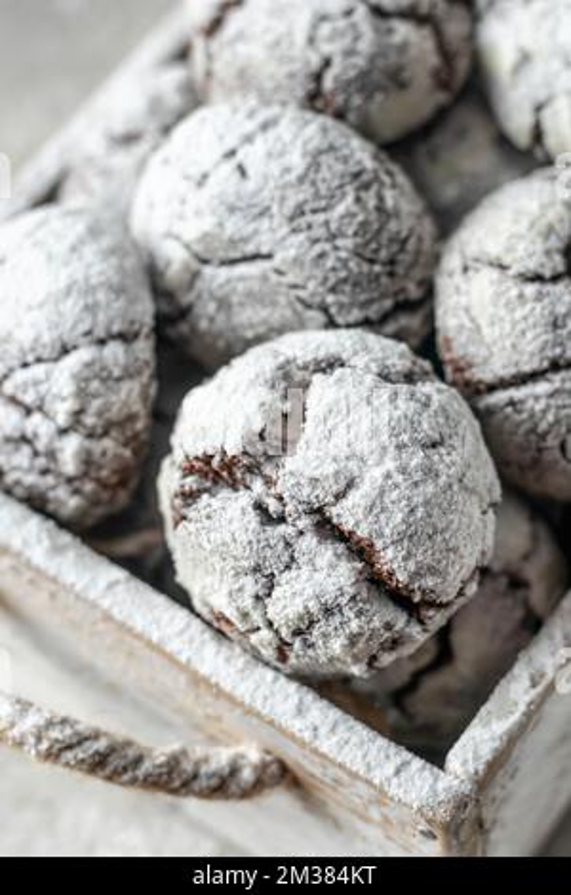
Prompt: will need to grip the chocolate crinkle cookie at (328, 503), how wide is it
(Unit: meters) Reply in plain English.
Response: Close to 0.050 meters.

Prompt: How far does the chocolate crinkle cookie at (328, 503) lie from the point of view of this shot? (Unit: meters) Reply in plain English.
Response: Close to 0.297 meters.

